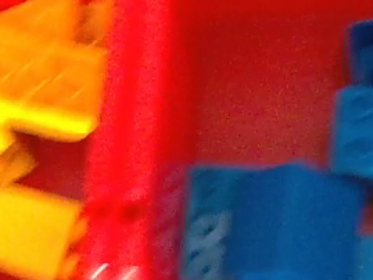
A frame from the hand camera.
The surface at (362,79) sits 229 mm from the camera.
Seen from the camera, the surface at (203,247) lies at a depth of 210 mm.
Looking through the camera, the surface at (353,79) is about 228 mm away.
